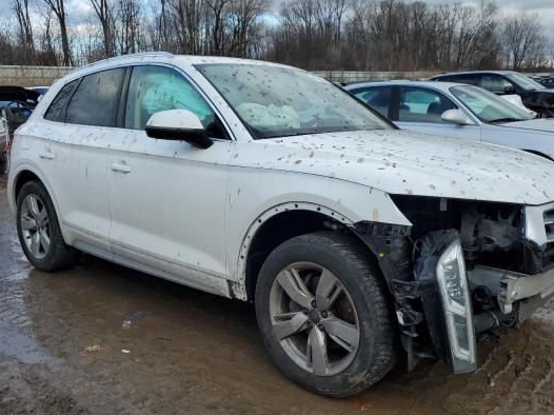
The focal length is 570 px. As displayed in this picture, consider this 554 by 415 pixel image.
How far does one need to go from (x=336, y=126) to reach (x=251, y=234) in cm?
100

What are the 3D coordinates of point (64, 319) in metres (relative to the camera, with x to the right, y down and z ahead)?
(-1.53, 0.81, 4.17)

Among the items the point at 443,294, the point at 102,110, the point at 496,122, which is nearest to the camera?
the point at 443,294

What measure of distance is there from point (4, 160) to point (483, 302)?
10.8m

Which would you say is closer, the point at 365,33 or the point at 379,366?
the point at 379,366

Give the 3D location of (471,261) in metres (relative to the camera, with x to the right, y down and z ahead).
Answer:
(0.98, 0.27, 2.82)

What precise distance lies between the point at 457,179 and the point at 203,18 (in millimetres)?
48037

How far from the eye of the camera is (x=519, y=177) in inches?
112

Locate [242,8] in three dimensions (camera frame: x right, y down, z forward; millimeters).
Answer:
(-2887, -16847, 48424)

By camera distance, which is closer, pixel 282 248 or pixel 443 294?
pixel 443 294

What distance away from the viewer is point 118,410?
2.95 metres

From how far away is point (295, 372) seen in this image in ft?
10.1

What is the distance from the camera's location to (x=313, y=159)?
9.66 feet

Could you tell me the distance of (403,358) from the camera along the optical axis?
10.7ft

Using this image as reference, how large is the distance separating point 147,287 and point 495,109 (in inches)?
202

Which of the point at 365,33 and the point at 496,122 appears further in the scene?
the point at 365,33

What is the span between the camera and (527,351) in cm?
346

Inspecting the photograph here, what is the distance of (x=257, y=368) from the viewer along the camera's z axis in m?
3.37

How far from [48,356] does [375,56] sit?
234 feet

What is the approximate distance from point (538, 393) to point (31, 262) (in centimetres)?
435

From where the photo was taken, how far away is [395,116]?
769cm

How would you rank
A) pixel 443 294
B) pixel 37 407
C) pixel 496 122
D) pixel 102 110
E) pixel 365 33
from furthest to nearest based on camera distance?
pixel 365 33 > pixel 496 122 > pixel 102 110 > pixel 37 407 > pixel 443 294

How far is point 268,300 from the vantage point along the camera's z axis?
313 centimetres
